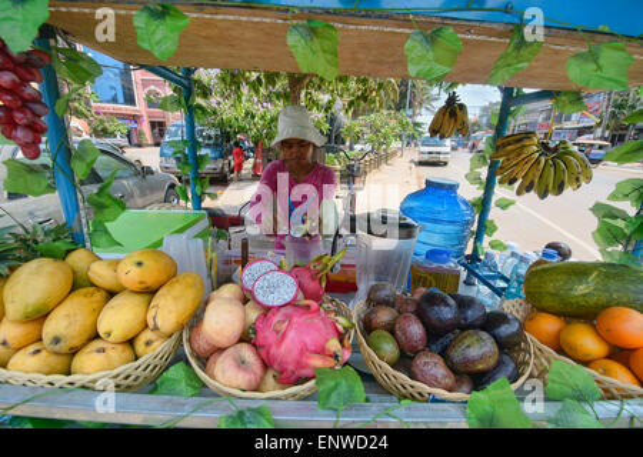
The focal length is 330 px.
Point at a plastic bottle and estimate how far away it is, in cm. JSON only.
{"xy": [439, 217], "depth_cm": 153.3}
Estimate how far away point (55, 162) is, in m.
0.608
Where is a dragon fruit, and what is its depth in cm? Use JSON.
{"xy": [300, 340], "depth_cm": 50.1}
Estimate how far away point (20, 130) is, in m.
0.546
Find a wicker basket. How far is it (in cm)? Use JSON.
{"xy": [419, 387], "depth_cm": 51.9}
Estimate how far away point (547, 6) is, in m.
0.525
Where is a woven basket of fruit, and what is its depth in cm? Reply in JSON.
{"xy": [439, 344], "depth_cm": 60.7}
